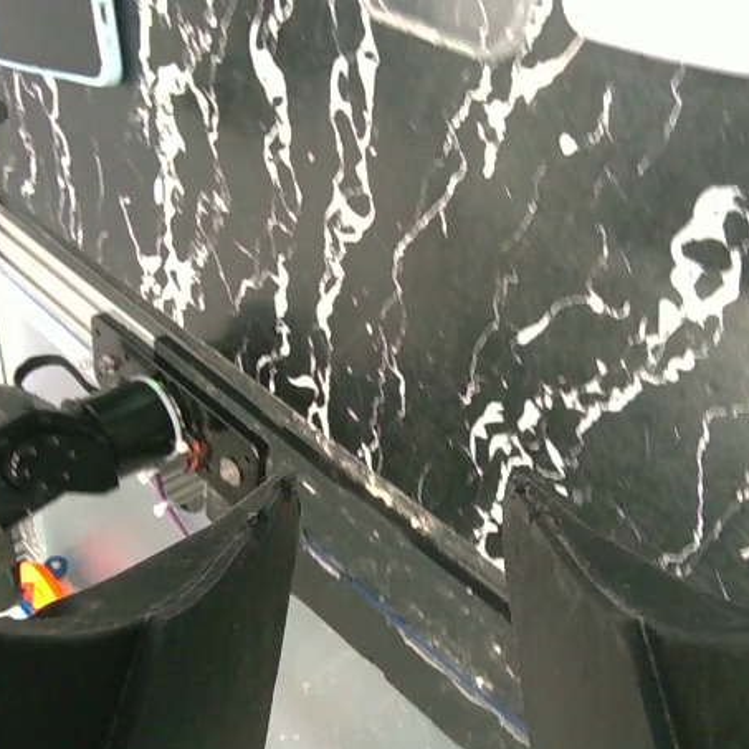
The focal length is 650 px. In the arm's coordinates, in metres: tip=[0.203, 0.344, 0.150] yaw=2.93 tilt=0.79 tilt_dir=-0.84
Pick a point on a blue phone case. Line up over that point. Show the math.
Blue phone case: pixel (104, 23)
Spot straight below the gripper: (626, 343)
Offset right in the image ≈ -0.305 m
Offset up in the image ≈ 0.123 m
Image right, in the arm's axes = (cos(yaw), sin(yaw)) = (cos(2.93), sin(2.93)) = (-0.978, 0.210)
Image up, in the arm's axes = (-sin(yaw), cos(yaw)) = (-0.210, -0.978)
Move = offset right · image right + offset up · image up = -0.305 · (-0.978, 0.210) + 0.123 · (-0.210, -0.978) = (0.272, -0.184) m
New position = tip + move = (0.203, 0.344) + (0.272, -0.184) = (0.475, 0.160) m
Length of the move = √(0.272² + (-0.184)²) = 0.328 m
Already lined up (within 0.02 m)? 0.328 ≥ 0.02, so no
